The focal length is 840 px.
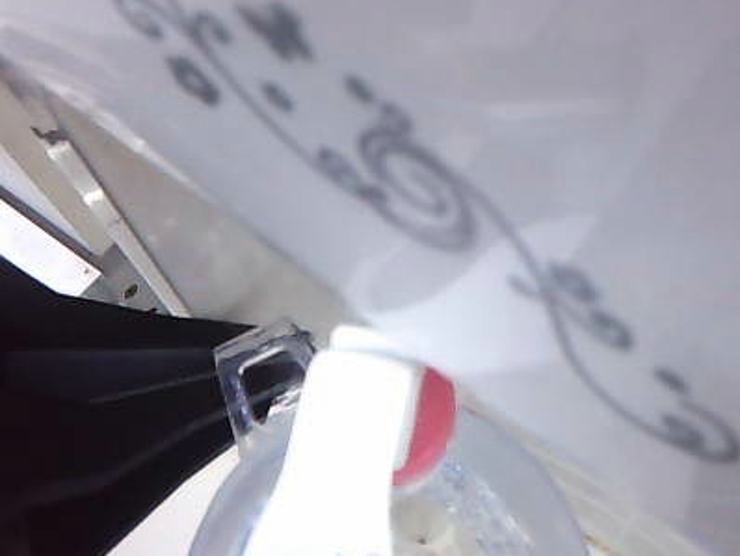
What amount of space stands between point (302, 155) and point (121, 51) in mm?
24

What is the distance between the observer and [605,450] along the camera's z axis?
84mm

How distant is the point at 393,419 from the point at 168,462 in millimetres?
107

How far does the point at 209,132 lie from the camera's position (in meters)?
0.088

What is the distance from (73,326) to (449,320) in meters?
0.129

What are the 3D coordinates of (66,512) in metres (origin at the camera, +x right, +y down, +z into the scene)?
(-0.066, 0.051, 0.192)

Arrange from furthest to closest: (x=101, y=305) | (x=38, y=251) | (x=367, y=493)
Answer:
(x=38, y=251)
(x=101, y=305)
(x=367, y=493)

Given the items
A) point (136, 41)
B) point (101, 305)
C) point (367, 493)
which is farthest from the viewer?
point (101, 305)

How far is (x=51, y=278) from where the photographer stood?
1.292 ft

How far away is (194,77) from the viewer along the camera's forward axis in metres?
0.079

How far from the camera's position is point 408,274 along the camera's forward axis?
82 millimetres

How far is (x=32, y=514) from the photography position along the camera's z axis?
7.29 inches

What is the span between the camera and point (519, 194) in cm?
5.9

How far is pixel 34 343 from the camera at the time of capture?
7.30 inches

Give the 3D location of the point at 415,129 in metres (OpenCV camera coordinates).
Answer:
(0.003, -0.011, 0.060)

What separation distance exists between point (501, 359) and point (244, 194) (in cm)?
3.4

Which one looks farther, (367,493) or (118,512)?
(118,512)

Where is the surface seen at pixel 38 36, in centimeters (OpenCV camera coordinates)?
(-3.8, -2.8, 10.1)

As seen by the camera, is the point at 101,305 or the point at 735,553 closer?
the point at 735,553

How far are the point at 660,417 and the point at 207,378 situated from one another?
146 millimetres

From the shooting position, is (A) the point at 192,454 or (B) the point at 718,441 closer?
(B) the point at 718,441

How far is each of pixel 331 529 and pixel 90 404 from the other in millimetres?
96

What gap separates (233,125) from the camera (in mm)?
81
